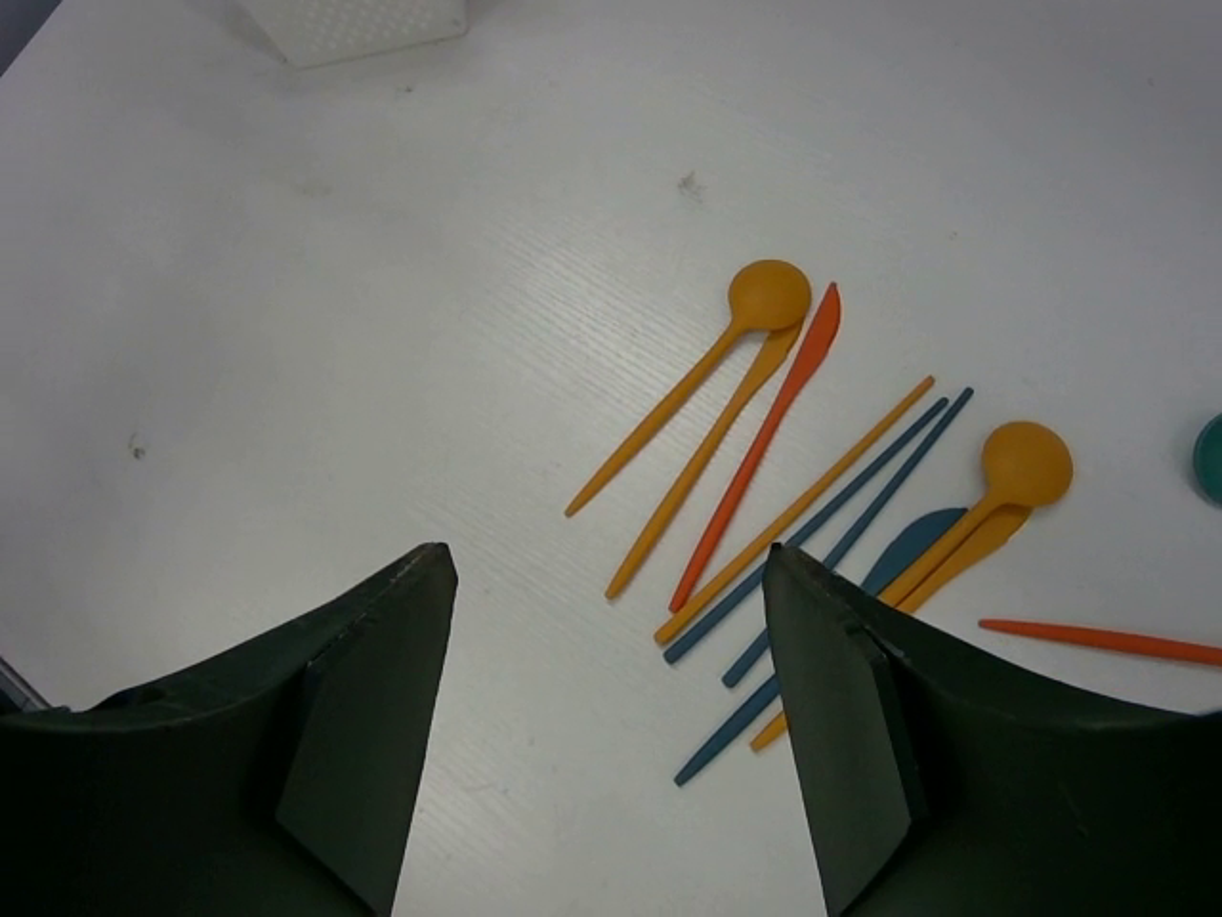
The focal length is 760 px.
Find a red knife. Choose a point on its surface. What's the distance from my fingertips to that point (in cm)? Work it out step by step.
Where the fingertips would meet: pixel (604, 561), depth ≈ 14.9 cm
Red knife: pixel (764, 440), depth ≈ 37.6 cm
Forward = object depth - fingertip depth = 37.6 - 14.9 = 22.7 cm
Right of the fingertips ≈ 8.0 cm
Down from the fingertips ≈ -2.8 cm
Total distance = √(forward² + right² + down²) = √(22.7² + 8.0² + (-2.8)²) = 24.2 cm
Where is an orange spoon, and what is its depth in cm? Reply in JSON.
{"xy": [770, 297], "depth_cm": 38.8}
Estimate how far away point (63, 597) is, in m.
0.426
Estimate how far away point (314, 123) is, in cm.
47.1
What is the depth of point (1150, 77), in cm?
38.6
